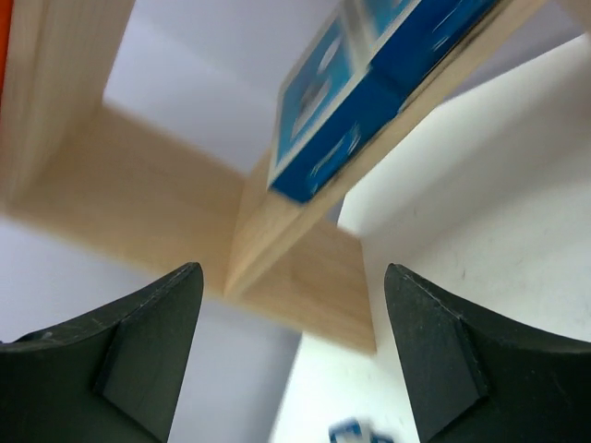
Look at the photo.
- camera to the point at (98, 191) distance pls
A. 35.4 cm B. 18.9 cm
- A.
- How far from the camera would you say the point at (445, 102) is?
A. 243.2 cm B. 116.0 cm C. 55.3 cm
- C.
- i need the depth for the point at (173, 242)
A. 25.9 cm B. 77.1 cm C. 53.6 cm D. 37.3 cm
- D.
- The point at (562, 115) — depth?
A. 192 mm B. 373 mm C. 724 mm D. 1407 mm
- B.
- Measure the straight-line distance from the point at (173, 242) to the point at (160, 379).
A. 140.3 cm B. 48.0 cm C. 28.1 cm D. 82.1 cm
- C.
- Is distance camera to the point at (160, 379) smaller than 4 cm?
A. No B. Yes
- A.
